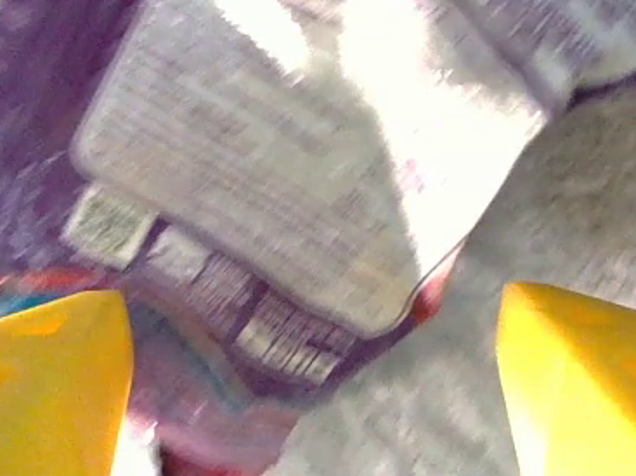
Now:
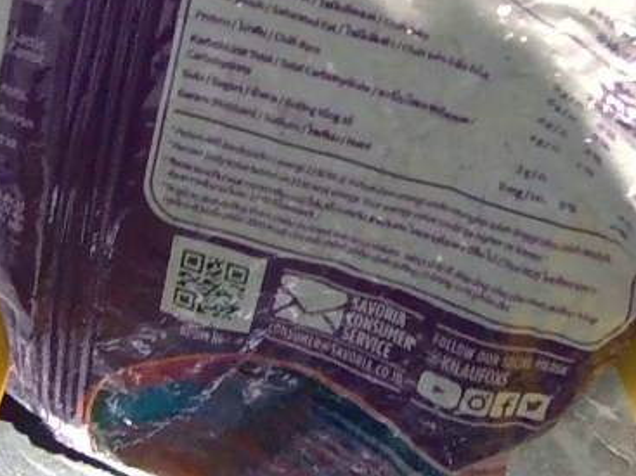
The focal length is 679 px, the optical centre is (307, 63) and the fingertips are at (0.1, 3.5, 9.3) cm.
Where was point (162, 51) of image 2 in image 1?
[112, 46]
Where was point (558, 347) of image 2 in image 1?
[344, 331]
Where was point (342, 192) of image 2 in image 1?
[221, 180]
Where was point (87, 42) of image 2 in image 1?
[57, 24]
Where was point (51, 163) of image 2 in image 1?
[1, 107]
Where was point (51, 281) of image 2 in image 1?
out of view
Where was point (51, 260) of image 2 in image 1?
out of view
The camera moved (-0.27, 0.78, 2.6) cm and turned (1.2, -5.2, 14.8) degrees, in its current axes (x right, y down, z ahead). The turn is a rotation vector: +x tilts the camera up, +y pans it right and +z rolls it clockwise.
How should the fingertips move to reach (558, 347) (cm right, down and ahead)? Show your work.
Same point in image 1: (344, 331)
Lens distortion: small
Corrected for the turn = (344, 331) rotated by (-1.2, 5.2, -14.8) degrees = (477, 324)
Disparity in x = 477 − 558 = -81 px
Pixels from centre = 477 − 307 = 170 px
Depth = (focal length × move right − pixels from centre × move ahead) / disparity = (679 × (-0.27) − 170 × 2.6) / (-81) = (-183.33 − 442) / (-81) = -625.33 / (-81) = 7.7 cm
Right of the camera = (x − centre x) × depth / focal length = (558 − 307) × 7.7 / 679 = 2.8 cm
Down from the camera = (y − centre y) × depth / focal length = (347 − 63) × 7.7 / 679 = 3.2 cm
From the fingertips = (right, down, depth) − fingertips = (2.8, 3.2, 7.7) − (0.1, 3.5, 9.3) = (2.7, -0.3, -1.6) cm
Between the fingers? maybe
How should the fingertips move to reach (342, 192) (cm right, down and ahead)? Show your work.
Same point in image 1: (221, 180)
Lens distortion: small
Corrected for the turn = (221, 180) rotated by (-1.2, 5.2, -14.8) degrees = (317, 204)
Disparity in x = 317 − 342 = -25 px
Pixels from centre = 317 − 307 = 10 px
Depth = (focal length × move right − pixels from centre × move ahead) / disparity = (679 × (-0.27) − 10 × 2.6) / (-25) = (-183.33 − 26) / (-25) = -209.33 / (-25) = 8.4 cm
Right of the camera = (x − centre x) × depth / focal length = (342 − 307) × 8.4 / 679 = 0.4 cm
Down from the camera = (y − centre y) × depth / focal length = (192 − 63) × 8.4 / 679 = 1.6 cm
From the fingertips = (right, down, depth) − fingertips = (0.4, 1.6, 8.4) − (0.1, 3.5, 9.3) = (0.3, -1.9, -0.9) cm
Between the fingers? no
